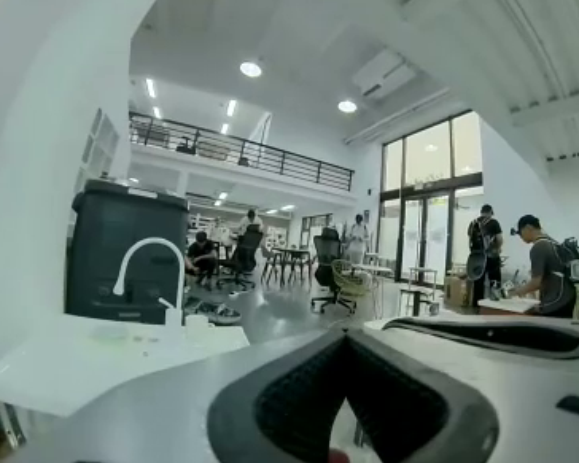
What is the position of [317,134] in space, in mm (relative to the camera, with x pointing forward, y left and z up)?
(6658, -751, 2848)

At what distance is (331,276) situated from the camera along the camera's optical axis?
2.92m

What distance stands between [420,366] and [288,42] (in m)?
5.40

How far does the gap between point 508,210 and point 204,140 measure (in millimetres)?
6770

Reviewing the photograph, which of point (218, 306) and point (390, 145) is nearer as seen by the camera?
point (218, 306)

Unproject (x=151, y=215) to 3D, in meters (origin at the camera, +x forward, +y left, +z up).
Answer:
(1.078, 0.640, 0.067)

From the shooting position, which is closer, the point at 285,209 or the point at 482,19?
the point at 482,19

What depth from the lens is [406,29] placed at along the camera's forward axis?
1186 mm

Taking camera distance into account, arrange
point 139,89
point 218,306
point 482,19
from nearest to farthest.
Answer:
point 482,19, point 218,306, point 139,89

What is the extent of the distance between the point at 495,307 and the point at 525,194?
289.6 cm

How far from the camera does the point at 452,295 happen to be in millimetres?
3338

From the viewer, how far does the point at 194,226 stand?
5.82 meters

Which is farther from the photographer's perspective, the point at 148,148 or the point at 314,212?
the point at 314,212

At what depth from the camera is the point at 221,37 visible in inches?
158.61

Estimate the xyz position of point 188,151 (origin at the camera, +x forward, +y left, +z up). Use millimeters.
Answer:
(5747, 2555, 1926)

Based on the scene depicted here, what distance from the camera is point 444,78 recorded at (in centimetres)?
147.4

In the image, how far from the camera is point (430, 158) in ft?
16.01

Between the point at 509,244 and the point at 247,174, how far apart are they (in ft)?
19.31

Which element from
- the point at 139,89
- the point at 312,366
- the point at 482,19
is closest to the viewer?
the point at 312,366

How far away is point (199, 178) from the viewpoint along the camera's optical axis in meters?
5.88

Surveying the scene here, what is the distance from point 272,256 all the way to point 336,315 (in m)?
2.12

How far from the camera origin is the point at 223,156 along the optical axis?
6.05m

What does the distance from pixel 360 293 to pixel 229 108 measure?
17.794ft
